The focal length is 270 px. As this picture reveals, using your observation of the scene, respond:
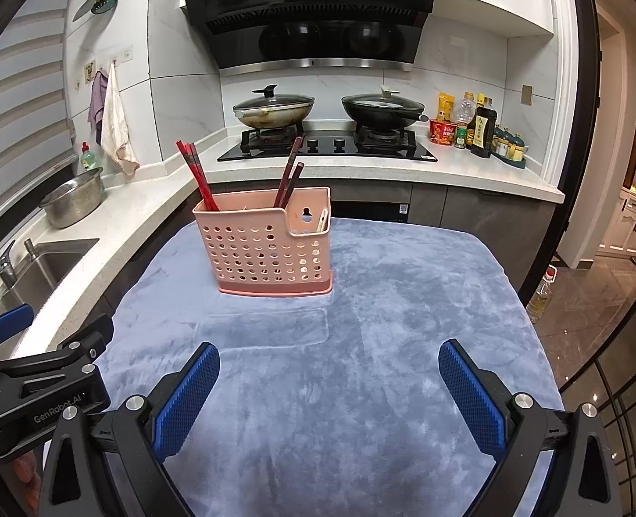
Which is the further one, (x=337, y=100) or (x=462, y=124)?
(x=337, y=100)

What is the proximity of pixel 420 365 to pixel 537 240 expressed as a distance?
0.97m

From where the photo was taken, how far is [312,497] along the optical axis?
0.590 ft

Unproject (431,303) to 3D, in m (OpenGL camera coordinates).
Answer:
(0.164, -0.064, -0.364)

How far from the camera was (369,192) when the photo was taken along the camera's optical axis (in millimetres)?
812

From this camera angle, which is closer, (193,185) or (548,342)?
(193,185)

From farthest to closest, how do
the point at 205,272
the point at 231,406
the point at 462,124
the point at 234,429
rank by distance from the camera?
the point at 462,124 > the point at 205,272 > the point at 231,406 > the point at 234,429

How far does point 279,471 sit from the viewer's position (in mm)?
204

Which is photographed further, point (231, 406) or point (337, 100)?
point (337, 100)

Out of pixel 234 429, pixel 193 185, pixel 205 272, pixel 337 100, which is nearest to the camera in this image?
pixel 234 429

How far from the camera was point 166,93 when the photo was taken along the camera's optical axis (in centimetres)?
70.8

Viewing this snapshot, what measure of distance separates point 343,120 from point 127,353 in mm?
1260

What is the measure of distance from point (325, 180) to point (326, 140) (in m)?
0.32

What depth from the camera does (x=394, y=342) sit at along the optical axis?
318 millimetres

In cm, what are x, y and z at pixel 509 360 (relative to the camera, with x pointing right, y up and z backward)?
(24.8, -13.1, -26.9)

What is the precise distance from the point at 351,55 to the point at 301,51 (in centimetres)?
21.4

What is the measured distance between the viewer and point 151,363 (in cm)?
30.2

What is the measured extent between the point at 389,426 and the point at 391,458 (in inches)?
1.45

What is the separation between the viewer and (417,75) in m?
1.01

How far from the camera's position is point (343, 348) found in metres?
0.32

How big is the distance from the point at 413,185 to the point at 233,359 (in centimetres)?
71.1

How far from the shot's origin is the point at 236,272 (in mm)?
393

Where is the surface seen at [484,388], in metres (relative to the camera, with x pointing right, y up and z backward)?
(0.056, -0.043, -0.071)
